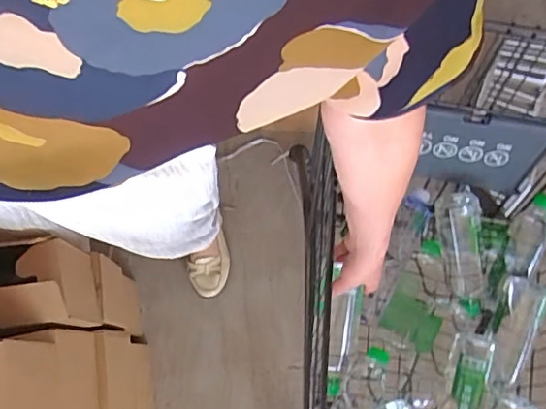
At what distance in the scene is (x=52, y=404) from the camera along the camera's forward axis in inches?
31.22

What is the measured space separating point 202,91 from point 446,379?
634 mm

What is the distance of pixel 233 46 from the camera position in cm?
30.1

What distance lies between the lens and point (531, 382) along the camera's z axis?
2.610ft

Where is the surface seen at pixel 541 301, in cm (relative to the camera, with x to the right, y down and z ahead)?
(38.7, 14.0, 77.5)

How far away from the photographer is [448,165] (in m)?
0.817

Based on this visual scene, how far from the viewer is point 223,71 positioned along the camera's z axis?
0.321 m

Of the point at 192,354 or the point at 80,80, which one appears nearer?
the point at 80,80

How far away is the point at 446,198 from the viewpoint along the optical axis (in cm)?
86.2

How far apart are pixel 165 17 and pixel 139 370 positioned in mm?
1027

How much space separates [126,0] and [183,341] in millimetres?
1136

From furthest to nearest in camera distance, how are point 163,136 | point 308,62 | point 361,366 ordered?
point 361,366 > point 163,136 > point 308,62

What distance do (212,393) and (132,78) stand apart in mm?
1097

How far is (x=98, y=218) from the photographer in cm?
62.3

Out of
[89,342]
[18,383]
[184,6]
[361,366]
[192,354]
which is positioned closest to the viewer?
[184,6]

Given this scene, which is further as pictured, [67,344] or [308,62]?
[67,344]

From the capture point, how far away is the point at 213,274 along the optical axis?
130.0cm

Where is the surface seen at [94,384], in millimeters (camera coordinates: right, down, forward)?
(-309, 311, 938)

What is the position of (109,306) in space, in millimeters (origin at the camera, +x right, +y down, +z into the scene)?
(-309, 192, 1021)

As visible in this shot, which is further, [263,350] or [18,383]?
[263,350]

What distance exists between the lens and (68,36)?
26.7cm

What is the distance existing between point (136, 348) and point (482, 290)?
2.349 ft

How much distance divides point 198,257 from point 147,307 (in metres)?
0.173
